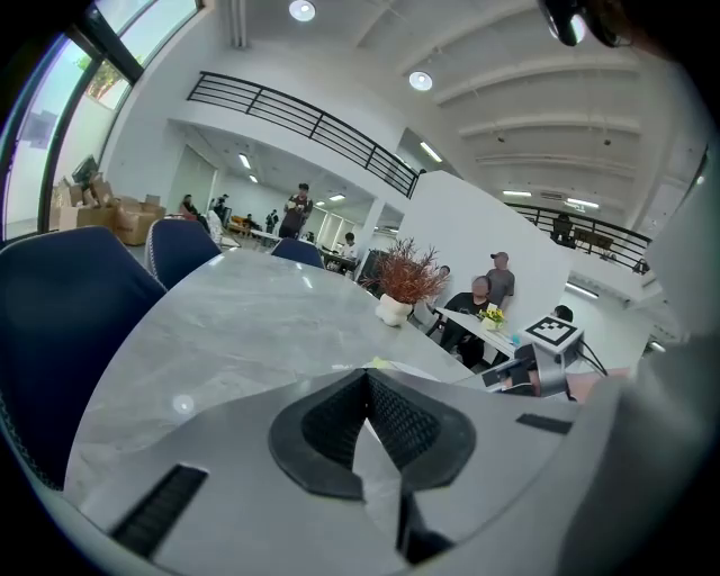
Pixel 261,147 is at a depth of 297 cm.
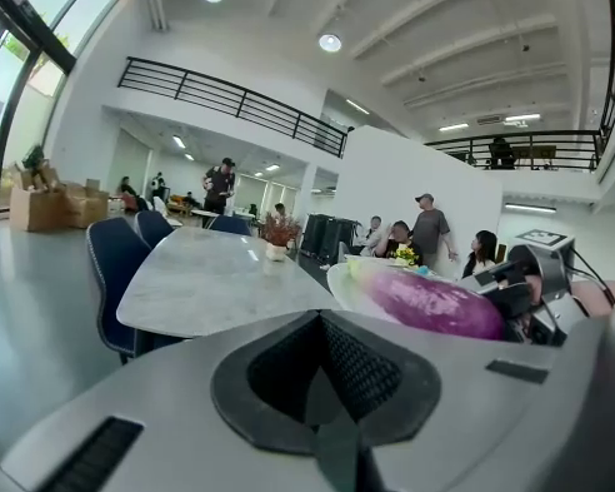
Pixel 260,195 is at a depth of 693 cm.
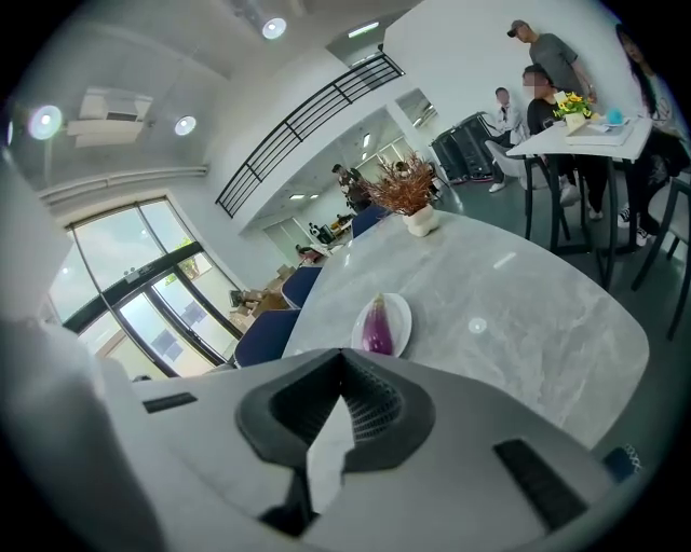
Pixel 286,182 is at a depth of 376 cm.
